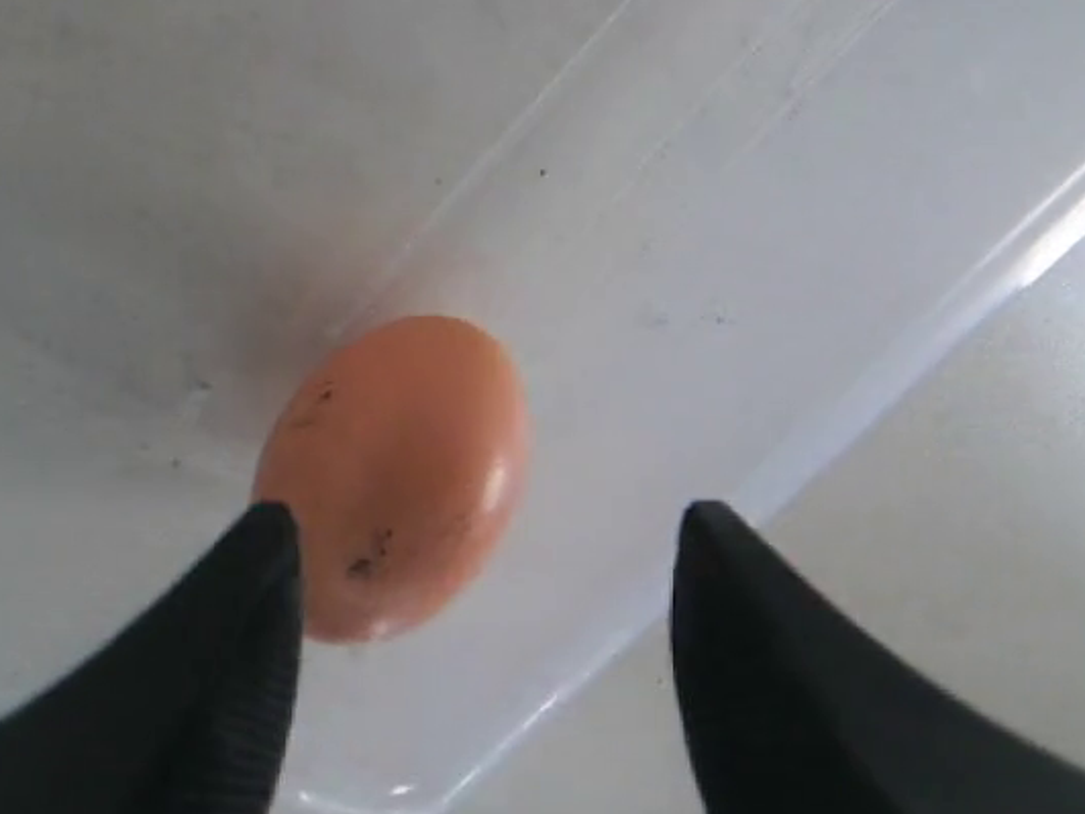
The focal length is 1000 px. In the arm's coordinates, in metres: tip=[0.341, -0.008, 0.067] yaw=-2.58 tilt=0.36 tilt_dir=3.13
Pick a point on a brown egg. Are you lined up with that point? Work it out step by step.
Brown egg: at (396, 449)
Where the gripper would land: (403, 345)
Gap right in the picture ≈ -0.004 m
Gap up in the picture ≈ -0.010 m
Picture right, in the arm's axes = (cos(yaw), sin(yaw)) = (cos(-2.58), sin(-2.58)) = (-0.846, -0.533)
Picture up, in the arm's axes = (-sin(yaw), cos(yaw)) = (0.533, -0.846)
Move = gap right × picture right + gap up × picture up = -0.004 × (-0.846, -0.533) + (-0.010) × (0.533, -0.846) = (-0.002, 0.011) m
New position = tip + move = (0.341, -0.008) + (-0.002, 0.011) = (0.339, 0.003) m
Distance to move = √((-0.002)² + 0.011²) = 0.011 m
Lined up (within 0.02 m)? 0.011 < 0.02, so yes
